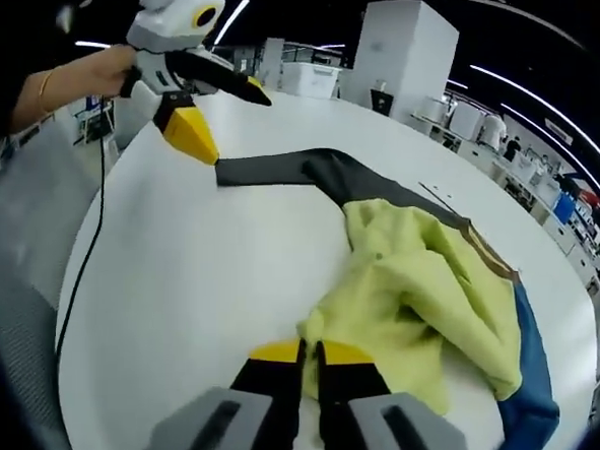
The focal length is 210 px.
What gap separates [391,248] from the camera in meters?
0.159

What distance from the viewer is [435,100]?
172.8cm

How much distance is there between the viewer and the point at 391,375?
9.7 cm

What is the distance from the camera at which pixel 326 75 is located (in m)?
1.081

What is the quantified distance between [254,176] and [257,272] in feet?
0.520

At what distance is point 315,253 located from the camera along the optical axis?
0.190 metres

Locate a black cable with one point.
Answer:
[81, 270]

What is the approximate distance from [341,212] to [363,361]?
0.604 feet

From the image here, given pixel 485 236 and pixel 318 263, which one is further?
pixel 485 236

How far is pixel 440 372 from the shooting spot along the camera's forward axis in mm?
103

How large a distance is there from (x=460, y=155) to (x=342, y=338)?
2.308 m

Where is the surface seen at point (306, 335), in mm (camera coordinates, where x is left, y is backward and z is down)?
(-3, -108, 62)

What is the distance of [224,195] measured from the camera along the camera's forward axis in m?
0.246

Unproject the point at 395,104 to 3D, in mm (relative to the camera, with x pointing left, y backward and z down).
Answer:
(-1116, -2086, -1477)

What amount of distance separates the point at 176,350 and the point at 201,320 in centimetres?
3.0

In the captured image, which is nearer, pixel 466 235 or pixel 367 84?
pixel 466 235

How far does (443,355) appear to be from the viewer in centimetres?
11.8

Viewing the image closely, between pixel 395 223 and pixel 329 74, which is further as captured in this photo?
pixel 329 74

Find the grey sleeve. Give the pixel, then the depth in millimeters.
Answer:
[289, 169], 309 millimeters
